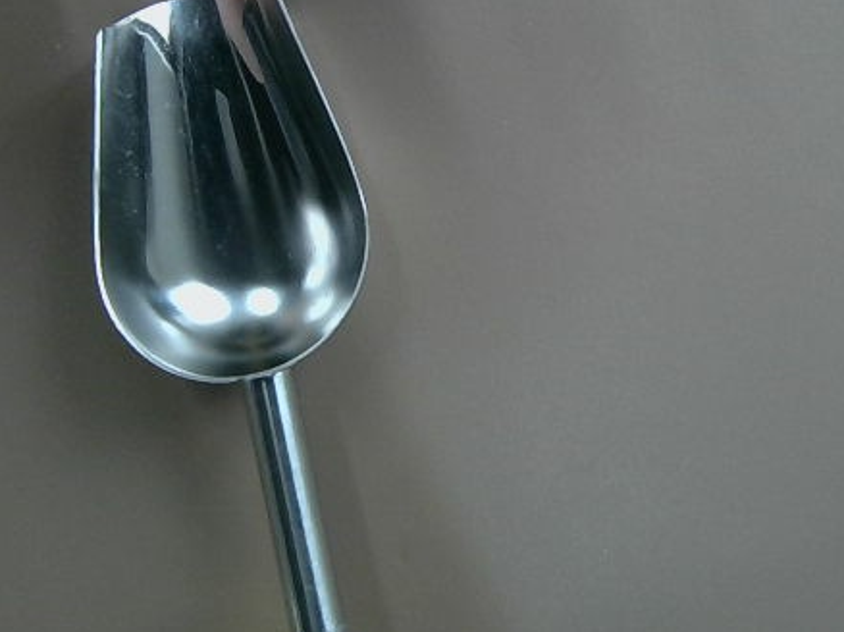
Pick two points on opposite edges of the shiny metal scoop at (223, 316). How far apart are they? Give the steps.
Actual size: about 8.2 cm
Endpoints: (110, 316), (343, 316)
Size in pixels = 343 - 110 = 233 px
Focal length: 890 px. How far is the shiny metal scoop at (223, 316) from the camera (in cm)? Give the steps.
Distance from the camera = focal length * actual size / size in pixels = 890 * 8.2 / 233 = 31.3 cm
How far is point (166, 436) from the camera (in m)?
0.362
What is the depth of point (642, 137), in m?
0.356
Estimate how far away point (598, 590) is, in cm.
36.6
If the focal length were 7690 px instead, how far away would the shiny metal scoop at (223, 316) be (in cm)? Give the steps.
Distance from the camera = focal length * actual size / size in pixels = 7690 * 8.2 / 233 = 270.6 cm
